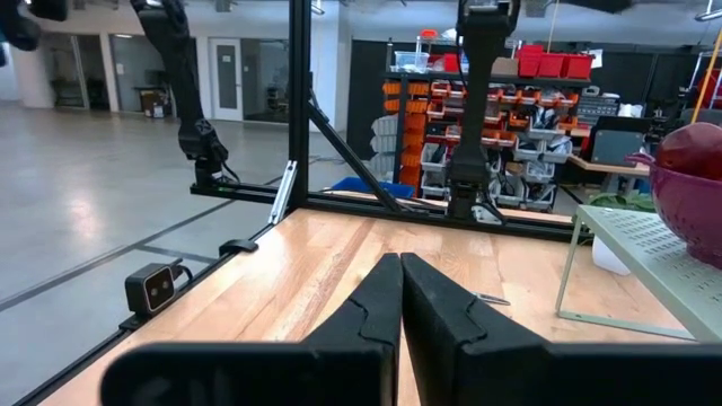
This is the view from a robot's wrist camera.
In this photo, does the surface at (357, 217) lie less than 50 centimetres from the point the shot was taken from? no
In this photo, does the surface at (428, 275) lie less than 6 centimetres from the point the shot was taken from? no
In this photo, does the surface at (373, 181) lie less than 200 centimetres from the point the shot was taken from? yes
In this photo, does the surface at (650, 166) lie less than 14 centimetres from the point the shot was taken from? no
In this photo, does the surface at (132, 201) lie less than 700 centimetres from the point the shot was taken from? yes
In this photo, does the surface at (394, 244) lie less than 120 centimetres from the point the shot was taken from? yes
